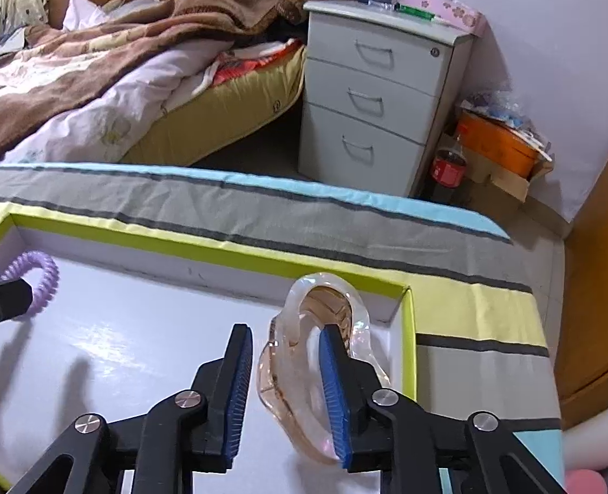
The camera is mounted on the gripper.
Input: How far into the scene is point (351, 193), counting from the camera? Answer in millimetres. A rough figure will do.
Output: Around 264 mm.
Input: Which one is deeper in the image, point (267, 271) or point (484, 163)?
Output: Point (484, 163).
Input: What is the depth value of point (267, 136)? Answer in millimetres. A rough figure will do.
Output: Around 1230 mm.
Input: What's the z-distance of point (176, 86) from the camera? Answer in millimetres. A rough figure will do.
Output: Around 640 mm.
